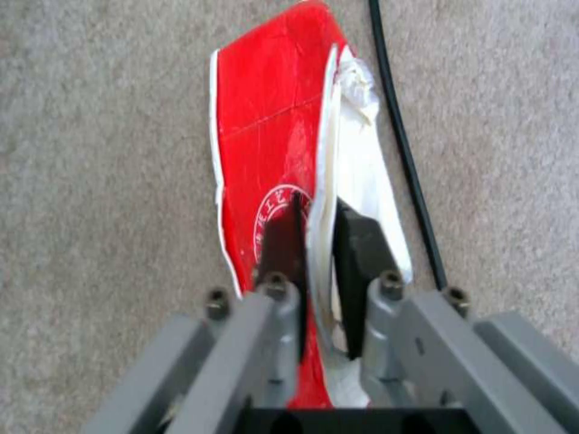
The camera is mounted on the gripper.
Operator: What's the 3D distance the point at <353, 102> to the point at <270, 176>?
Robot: approx. 1.9 inches
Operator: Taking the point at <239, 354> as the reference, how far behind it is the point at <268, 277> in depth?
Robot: approx. 1.0 inches
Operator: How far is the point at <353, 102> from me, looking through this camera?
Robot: approx. 5.3 inches
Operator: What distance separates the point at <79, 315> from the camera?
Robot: approx. 6.3 inches
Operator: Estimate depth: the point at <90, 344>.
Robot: approx. 6.3 inches
